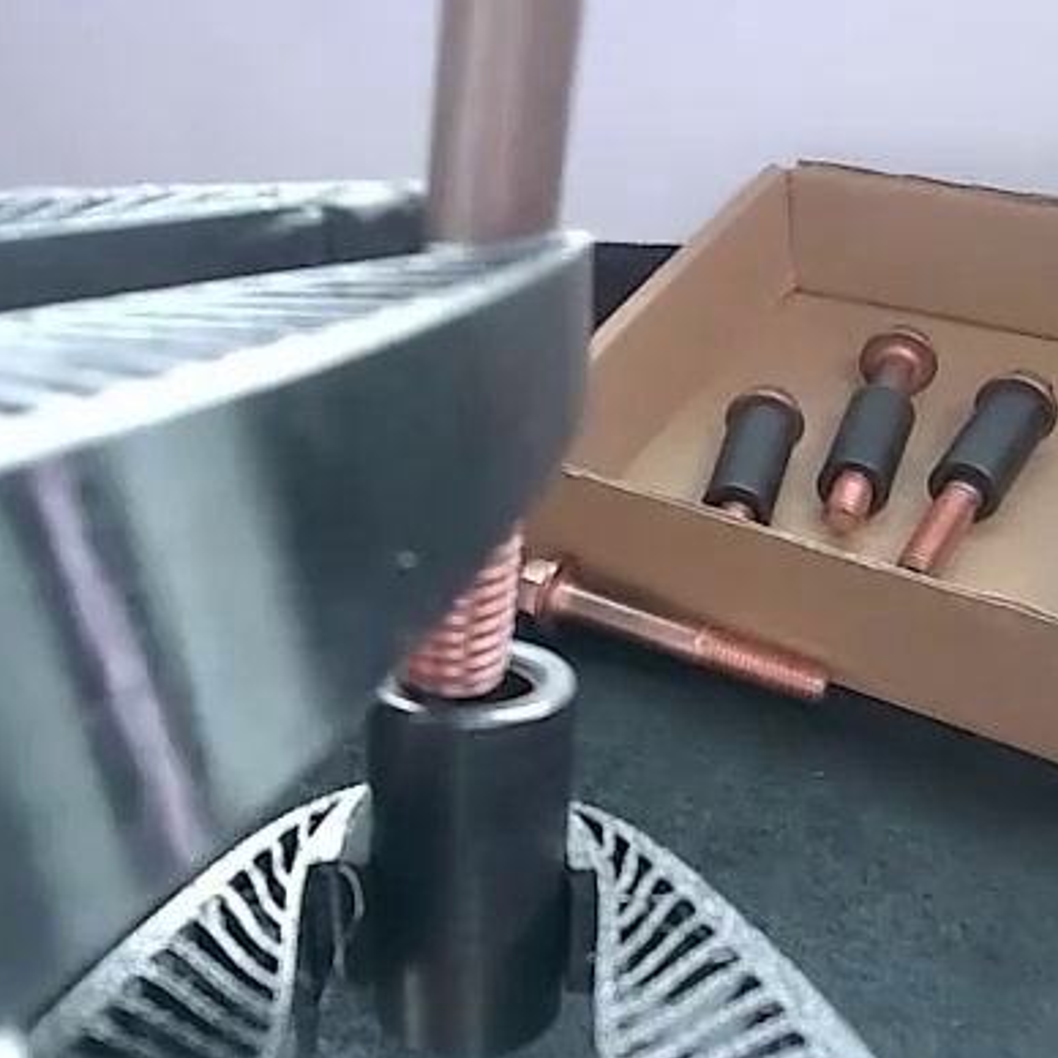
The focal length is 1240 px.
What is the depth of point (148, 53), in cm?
45.6
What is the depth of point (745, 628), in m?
0.294
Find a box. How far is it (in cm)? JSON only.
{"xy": [909, 642], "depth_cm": 26.4}
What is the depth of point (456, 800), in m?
0.106
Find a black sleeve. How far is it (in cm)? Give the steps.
Pixel: (473, 792)
Edge pixels: (373, 843), (566, 858)
Apparent span = √((566 − 373)² + (858 − 843)²) = 194 px
Physical span ≈ 1.8 cm
Depth = focal length × physical span / apparent span = 1240 × 1.8 / 194 = 11.5 cm
